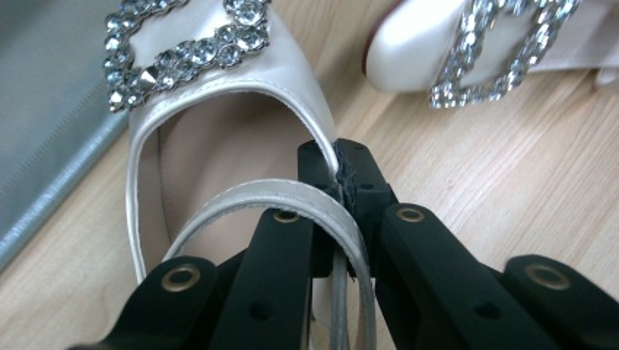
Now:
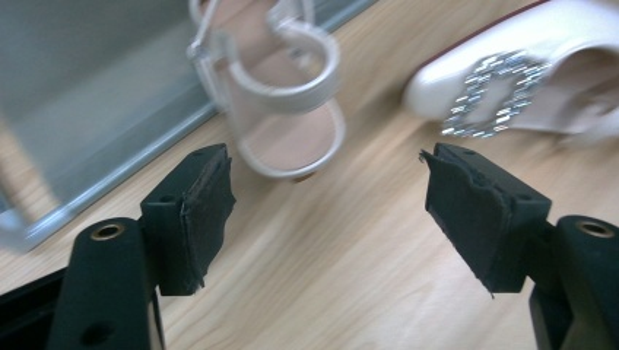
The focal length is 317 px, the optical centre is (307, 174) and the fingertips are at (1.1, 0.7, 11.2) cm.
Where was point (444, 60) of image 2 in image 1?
[414, 4]
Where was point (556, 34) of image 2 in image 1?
out of view
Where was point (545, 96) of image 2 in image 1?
[575, 19]
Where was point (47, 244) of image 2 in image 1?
out of view
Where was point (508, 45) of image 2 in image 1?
out of view
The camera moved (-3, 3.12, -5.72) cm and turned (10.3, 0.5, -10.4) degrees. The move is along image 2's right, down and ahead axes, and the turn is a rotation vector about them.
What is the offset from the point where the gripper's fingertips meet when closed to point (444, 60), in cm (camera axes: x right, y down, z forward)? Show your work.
In image 1: (414, 4)
Lens distortion: small
Corrected for the turn = (414, 4) rotated by (-10.3, -0.5, 10.4) degrees = (426, 91)
Parallax in y = 91 − 60 = 31 px
Pixels from centre = 91 − 174 = -83 px
Depth = (focal length × move down − pixels from centre × move ahead) / parallax = (317 × 3.12 − (-83) × (-5.72)) / 31 = (989.04 − 474.76) / 31 = 514.28 / 31 = 16.6 cm
Right of the camera = (x − centre x) × depth / focal length = (444 − 307) × 16.6 / 317 = 7.2 cm
Down from the camera = (y − centre y) × depth / focal length = (60 − 174) × 16.6 / 317 = -6.0 cm
Offset = (right, down, depth) − fingertips = (7.2, -6.0, 16.6) − (1.1, 0.7, 11.2) = (6.1, -6.7, 5.4) cm
Between the fingers? no
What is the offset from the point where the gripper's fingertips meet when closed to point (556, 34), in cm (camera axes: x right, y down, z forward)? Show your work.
In image 1: out of view, so can't triangulate
Estimated depth ≈ 16.8 cm
Right of the camera = (x − centre x) × depth / focal length = (556 − 307) × 16.8 / 317 = 13.2 cm
Down from the camera = (y − centre y) × depth / focal length = (34 − 174) × 16.8 / 317 = -7.4 cm
Offset = (right, down, depth) − fingertips = (13.2, -7.4, 16.8) − (1.1, 0.7, 11.2) = (12.1, -8.1, 5.6) cm
Between the fingers? no
